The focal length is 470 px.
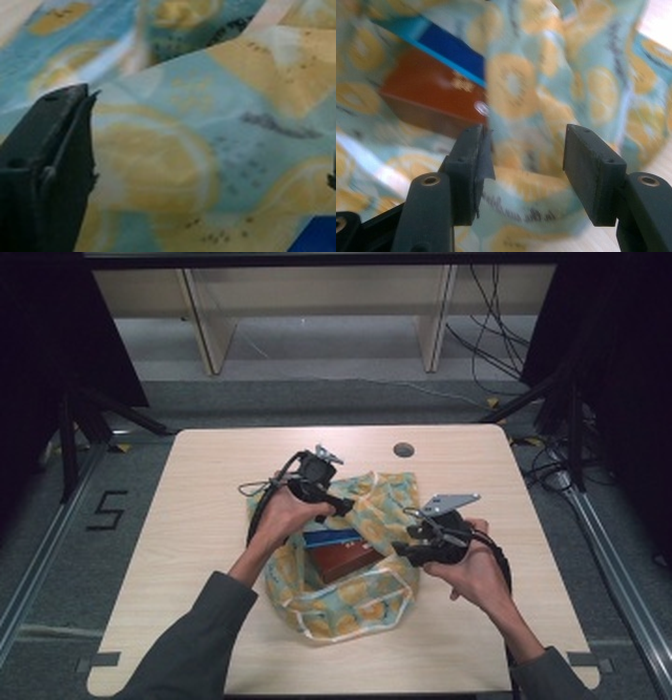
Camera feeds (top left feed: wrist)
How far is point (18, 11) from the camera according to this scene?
0.25 metres

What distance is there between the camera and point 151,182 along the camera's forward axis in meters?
0.12

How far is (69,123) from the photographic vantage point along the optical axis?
86mm

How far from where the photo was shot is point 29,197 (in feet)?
0.22

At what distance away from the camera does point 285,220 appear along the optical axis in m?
0.16

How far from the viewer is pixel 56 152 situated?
0.253 ft

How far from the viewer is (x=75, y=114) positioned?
0.09m
